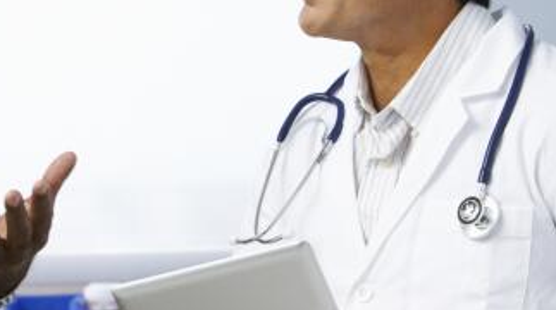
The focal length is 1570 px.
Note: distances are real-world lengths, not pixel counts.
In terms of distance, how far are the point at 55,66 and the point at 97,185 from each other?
0.33m

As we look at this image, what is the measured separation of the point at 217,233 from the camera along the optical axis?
13.5 feet

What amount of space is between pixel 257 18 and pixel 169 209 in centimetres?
55

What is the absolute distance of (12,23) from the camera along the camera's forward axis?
4067mm

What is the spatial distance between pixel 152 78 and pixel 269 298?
8.32ft

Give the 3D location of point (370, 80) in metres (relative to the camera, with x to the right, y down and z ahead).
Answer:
(0.13, -0.10, 2.17)

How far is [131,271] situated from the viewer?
4.06m

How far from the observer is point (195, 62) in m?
4.09

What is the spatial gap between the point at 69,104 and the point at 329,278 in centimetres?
217

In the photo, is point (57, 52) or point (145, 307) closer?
point (145, 307)

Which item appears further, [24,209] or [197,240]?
[197,240]

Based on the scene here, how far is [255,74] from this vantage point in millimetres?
4091

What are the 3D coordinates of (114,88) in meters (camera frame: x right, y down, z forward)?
(-0.43, -0.17, 4.09)

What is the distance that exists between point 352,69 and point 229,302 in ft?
2.15

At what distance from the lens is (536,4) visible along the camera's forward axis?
3.95 m

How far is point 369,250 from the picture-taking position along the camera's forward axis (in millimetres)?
1952

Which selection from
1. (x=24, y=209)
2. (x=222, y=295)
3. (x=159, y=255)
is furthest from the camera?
(x=159, y=255)

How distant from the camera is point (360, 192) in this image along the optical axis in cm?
209

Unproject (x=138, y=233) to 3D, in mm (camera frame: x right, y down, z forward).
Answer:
(-366, 206, 4112)

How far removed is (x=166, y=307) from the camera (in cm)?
163

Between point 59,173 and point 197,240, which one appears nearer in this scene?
point 59,173

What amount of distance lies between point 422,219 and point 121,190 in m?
2.25

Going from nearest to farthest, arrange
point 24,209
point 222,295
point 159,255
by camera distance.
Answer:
point 222,295, point 24,209, point 159,255
